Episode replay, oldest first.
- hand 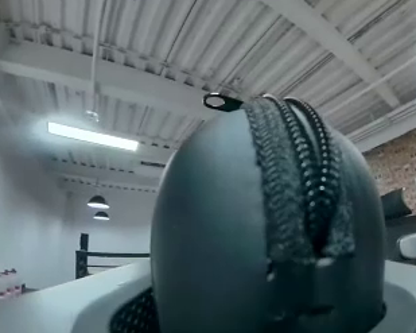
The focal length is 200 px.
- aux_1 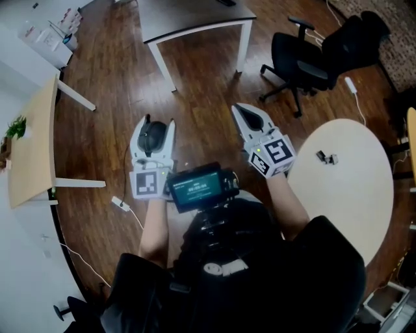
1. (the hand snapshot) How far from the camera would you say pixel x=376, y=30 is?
5 ft.
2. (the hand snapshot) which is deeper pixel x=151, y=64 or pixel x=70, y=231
Pixel x=70, y=231.
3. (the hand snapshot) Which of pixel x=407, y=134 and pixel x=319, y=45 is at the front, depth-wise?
Pixel x=319, y=45.
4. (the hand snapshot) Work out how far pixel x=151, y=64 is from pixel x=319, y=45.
6 ft.
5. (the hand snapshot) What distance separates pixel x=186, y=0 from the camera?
5 ft.
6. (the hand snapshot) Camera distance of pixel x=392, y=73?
5 ft.
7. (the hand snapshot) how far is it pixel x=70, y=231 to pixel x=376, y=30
25 ft.
